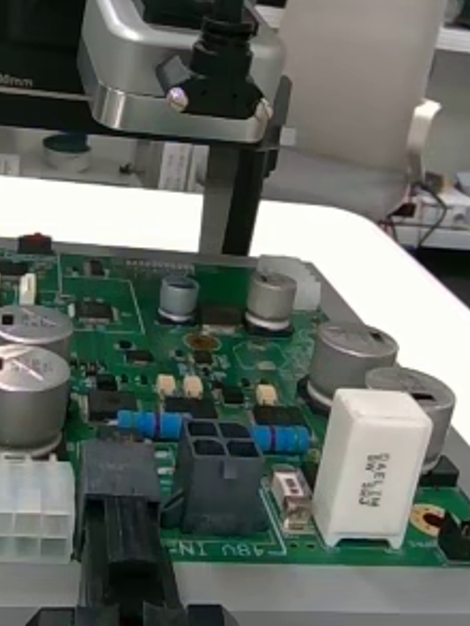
Given the spot at column 16, row 543 and the spot at column 174, row 327, return the one closer to the camera.
Answer: The spot at column 16, row 543.
Estimate, in the real 3D scene, the distance from the spot at column 379, row 383 to the spot at column 174, row 327.
Answer: ~0.065 meters.
Is the spot at column 137, row 1 more in the foreground than the spot at column 7, row 618? (Y/N)
Answer: N.
In this photo, does the spot at column 379, row 383 lie less than 0.08 meters from the point the shot was taken from? (Y/N)
Answer: N.
Compute the depth of the spot at column 332, row 577 in camera coordinates.
Answer: ~0.138 meters.
Estimate depth: the spot at column 387, row 513.
Answer: ~0.146 meters.
